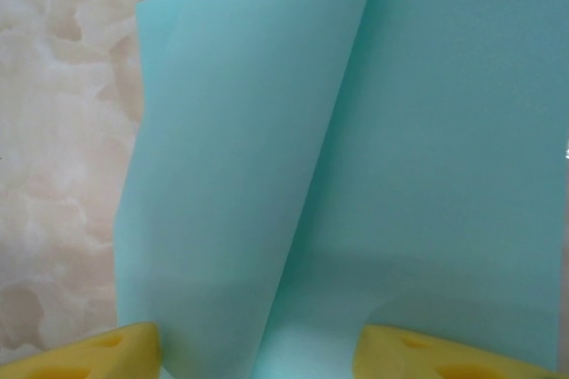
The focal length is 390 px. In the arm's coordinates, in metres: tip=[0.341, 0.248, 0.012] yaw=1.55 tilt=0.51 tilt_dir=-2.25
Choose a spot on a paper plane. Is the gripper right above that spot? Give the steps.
Paper plane: at (419, 151)
Where the gripper would land: (273, 329)
Offset right in the image ≈ 0.032 m
Offset up in the image ≈ 0.046 m
Image right, in the arm's axes = (cos(yaw), sin(yaw)) = (cos(1.55), sin(1.55)) = (0.021, 1.000)
Image up, in the arm's axes = (-sin(yaw), cos(yaw)) = (-1.000, 0.021)
Move = offset right · image right + offset up · image up = 0.032 · (0.021, 1.000) + 0.046 · (-1.000, 0.021) = (-0.045, 0.033) m
Goal = tip + move = (0.341, 0.248) + (-0.045, 0.033) = (0.296, 0.281) m
Distance to move = √((-0.045)² + 0.033²) = 0.056 m
Lined up (within 0.02 m)? 0.056 ≥ 0.02, so no
